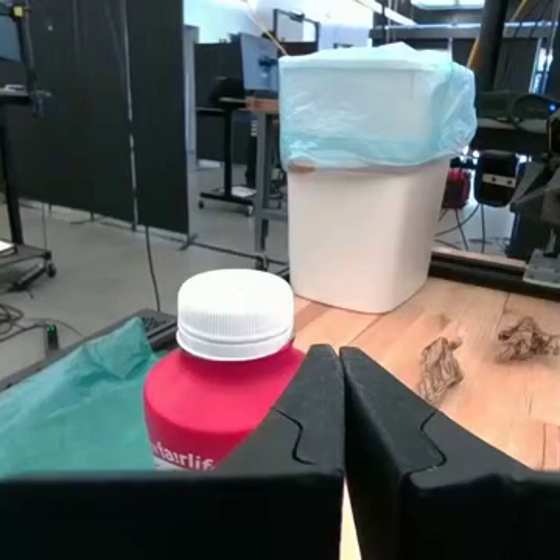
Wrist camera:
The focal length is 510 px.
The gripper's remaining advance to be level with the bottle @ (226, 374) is 0.048m.
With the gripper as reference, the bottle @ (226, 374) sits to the left.
